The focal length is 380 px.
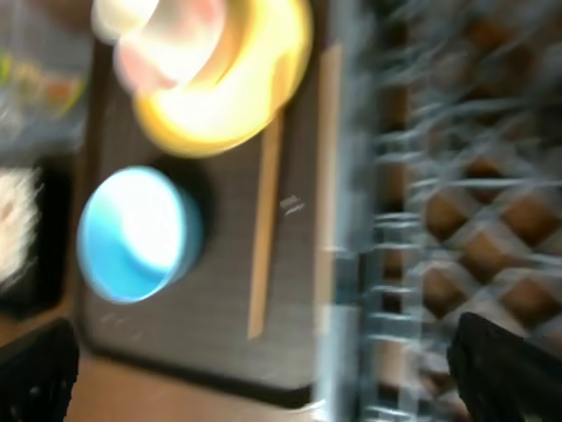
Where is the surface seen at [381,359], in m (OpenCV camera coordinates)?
(0.075, 0.111, 0.290)

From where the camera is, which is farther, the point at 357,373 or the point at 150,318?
the point at 150,318

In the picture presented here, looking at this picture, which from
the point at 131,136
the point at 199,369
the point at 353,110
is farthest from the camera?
the point at 131,136

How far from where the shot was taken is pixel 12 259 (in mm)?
460

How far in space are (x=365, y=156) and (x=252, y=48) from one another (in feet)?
0.585

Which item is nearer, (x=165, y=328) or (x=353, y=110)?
(x=353, y=110)

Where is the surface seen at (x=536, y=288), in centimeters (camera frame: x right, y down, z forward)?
(16.6, 5.1, 25.6)

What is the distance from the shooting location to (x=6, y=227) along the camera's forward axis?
0.468 meters

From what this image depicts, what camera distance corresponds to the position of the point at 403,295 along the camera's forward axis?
0.944ft

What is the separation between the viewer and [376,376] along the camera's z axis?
291 millimetres

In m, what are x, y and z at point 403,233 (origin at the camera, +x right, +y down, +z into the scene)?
(0.091, 0.017, 0.290)

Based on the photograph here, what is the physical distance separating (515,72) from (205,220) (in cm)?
27.1

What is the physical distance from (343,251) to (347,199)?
0.032m

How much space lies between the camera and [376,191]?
0.907 ft

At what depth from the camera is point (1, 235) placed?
1.543 ft

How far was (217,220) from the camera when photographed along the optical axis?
14.00 inches

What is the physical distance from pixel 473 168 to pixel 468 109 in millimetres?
42

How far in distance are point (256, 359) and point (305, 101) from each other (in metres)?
0.228

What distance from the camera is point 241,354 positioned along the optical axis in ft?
1.101

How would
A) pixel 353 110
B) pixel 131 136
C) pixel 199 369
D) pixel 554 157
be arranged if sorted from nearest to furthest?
pixel 353 110 < pixel 554 157 < pixel 199 369 < pixel 131 136

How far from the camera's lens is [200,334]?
35.2 centimetres

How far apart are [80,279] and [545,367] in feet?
1.451

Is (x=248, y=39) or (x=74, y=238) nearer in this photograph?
(x=248, y=39)
